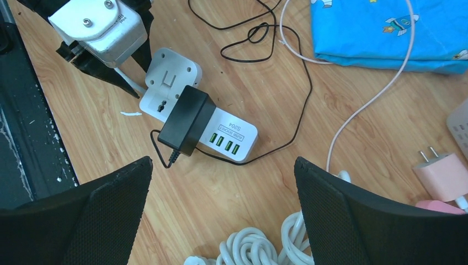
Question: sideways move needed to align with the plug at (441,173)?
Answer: 238 mm right

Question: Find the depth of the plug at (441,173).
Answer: 261 mm

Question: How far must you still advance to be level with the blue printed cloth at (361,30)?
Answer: 215 mm

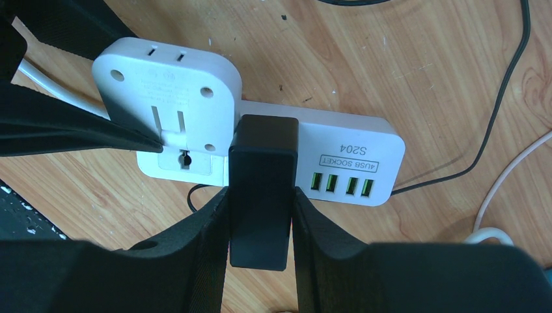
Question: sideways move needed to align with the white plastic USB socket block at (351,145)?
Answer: 50 mm right

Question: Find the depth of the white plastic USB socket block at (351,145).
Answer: 158 mm

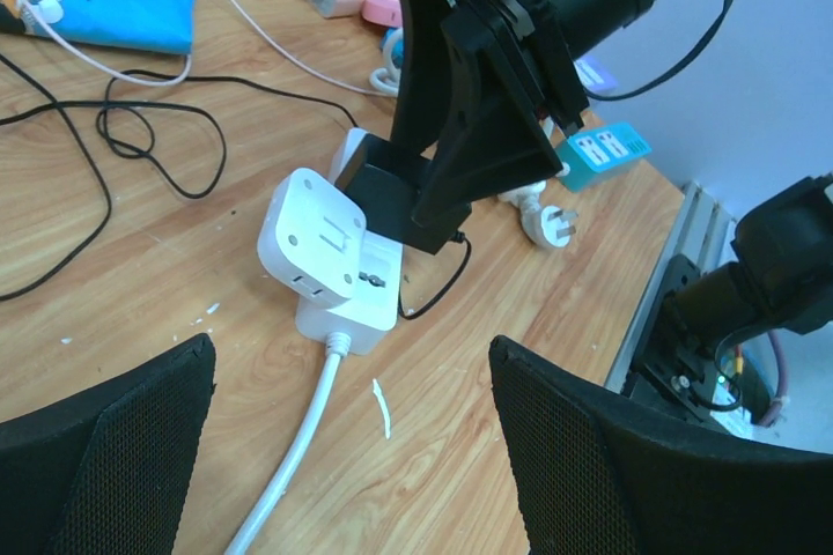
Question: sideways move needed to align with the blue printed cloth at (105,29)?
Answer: 159 mm left

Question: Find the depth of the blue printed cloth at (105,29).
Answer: 313 mm

